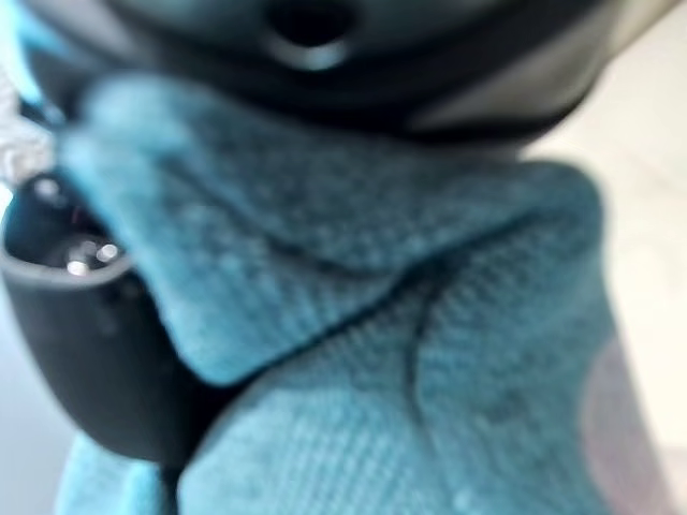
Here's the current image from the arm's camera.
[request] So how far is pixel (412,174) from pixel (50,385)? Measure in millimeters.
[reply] It comes to 86 millimeters.
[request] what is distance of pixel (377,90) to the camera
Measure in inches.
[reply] Close to 2.1 inches.
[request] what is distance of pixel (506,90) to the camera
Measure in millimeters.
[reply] Close to 55 millimeters.
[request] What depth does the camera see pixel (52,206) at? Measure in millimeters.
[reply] The camera is 61 millimeters from pixel (52,206).
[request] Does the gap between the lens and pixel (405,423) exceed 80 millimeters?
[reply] No
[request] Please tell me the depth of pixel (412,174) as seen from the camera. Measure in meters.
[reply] 0.057 meters or so.
